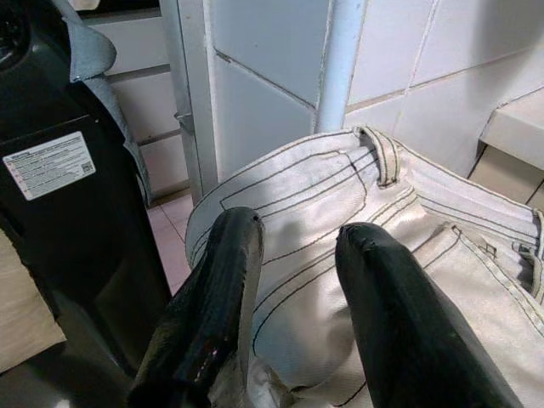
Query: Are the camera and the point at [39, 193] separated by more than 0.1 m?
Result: yes
